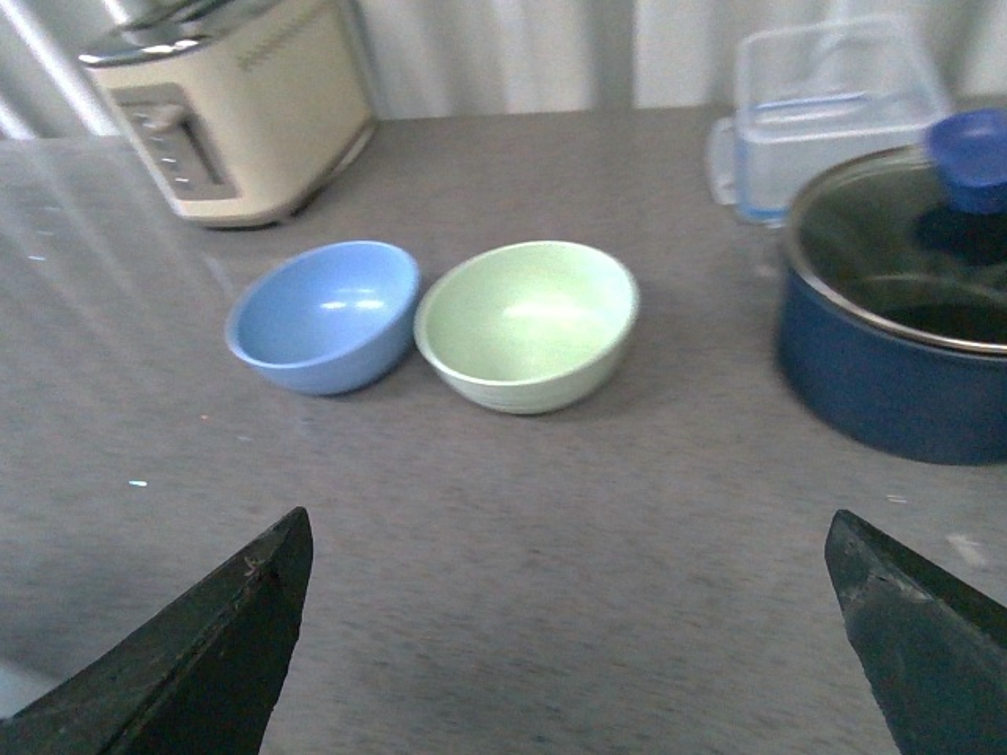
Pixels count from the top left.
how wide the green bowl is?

5.1 in.

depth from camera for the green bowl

16.7 in.

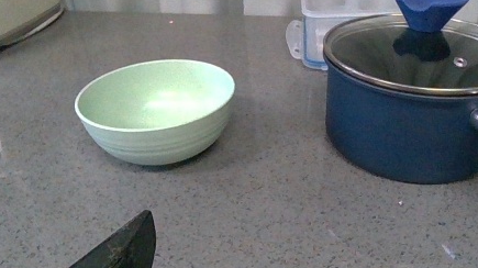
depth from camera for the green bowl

17.2 in.

